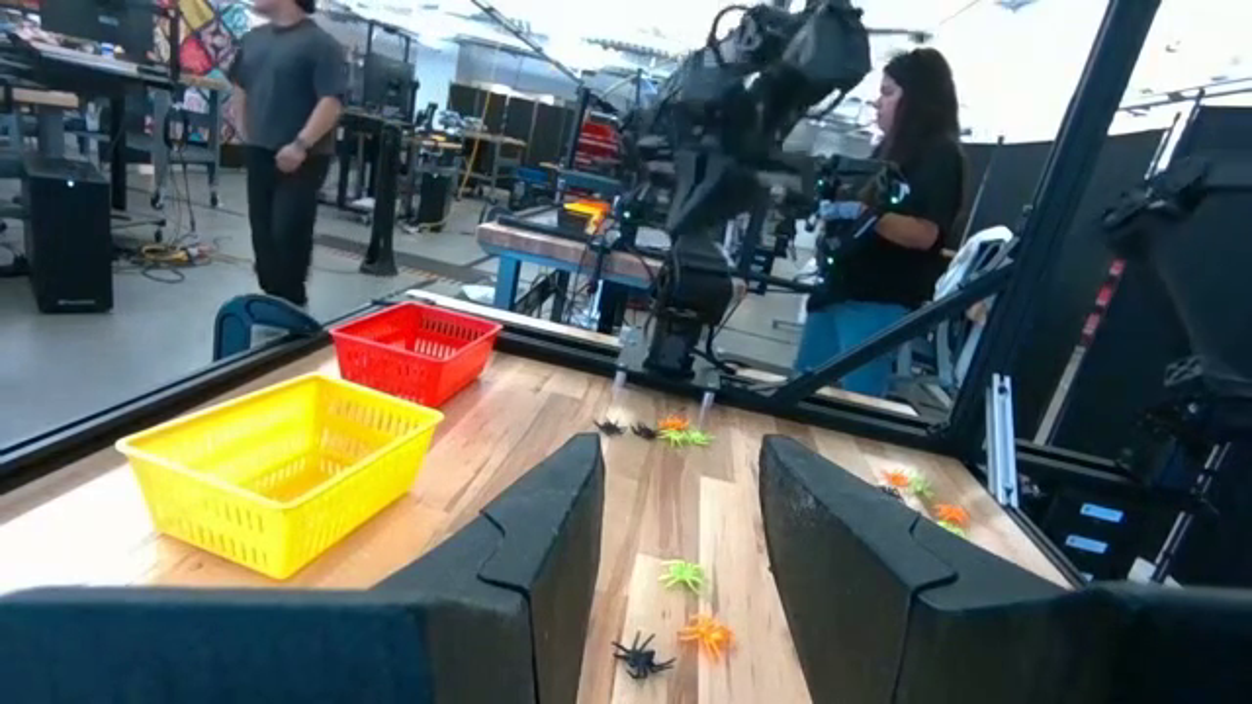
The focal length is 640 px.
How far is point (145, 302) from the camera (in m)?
3.005
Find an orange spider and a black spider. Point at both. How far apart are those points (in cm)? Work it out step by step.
Orange spider: at (707, 632), depth ~ 37.6 cm
Black spider: at (636, 656), depth ~ 34.6 cm
Difference in the image plane ~ 4.2 cm
Depth difference = 37.6 - 34.6 = 3.0 cm
Distance = sqrt(difference in the image plane**2 + depth difference**2) = sqrt(4.2**2 + 3.0**2) = 5.2 cm
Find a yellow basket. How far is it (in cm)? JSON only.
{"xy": [270, 470], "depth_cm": 42.8}
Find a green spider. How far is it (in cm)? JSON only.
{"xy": [685, 575], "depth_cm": 42.4}
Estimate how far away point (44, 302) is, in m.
2.657
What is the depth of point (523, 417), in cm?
61.4
